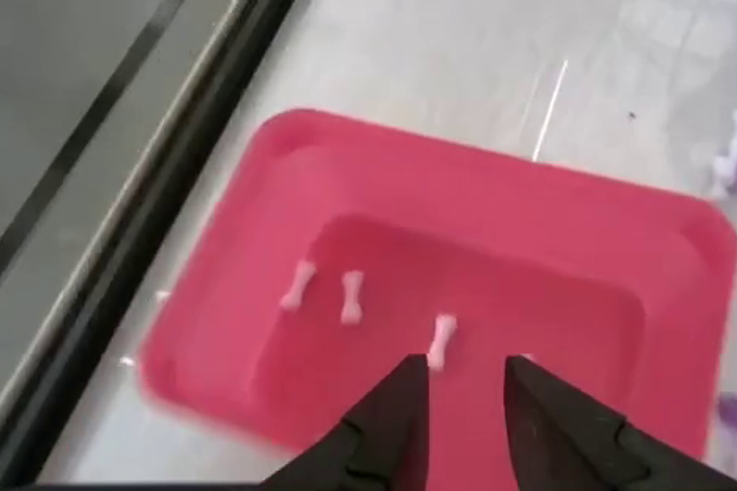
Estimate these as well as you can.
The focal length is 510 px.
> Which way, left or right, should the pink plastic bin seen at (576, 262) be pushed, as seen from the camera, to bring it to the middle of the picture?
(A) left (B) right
A
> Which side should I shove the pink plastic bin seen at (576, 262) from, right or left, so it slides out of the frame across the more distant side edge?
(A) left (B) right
B
